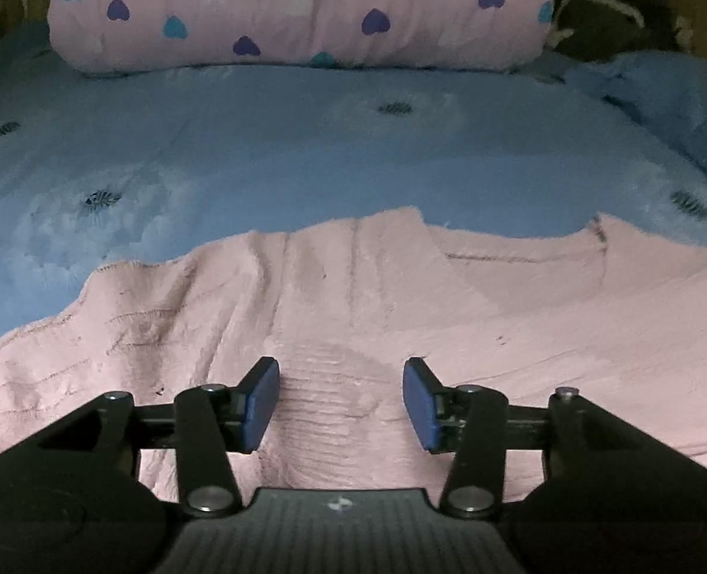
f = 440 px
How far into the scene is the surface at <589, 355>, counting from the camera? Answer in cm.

21.2 centimetres, roughly.

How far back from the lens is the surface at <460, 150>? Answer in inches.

Its depth is about 16.6 inches.

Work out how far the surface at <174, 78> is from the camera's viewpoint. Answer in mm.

Roughly 590 millimetres.

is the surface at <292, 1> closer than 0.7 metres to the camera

yes

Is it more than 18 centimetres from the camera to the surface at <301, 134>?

yes

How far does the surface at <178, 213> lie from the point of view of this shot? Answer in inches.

Looks like 12.6 inches.

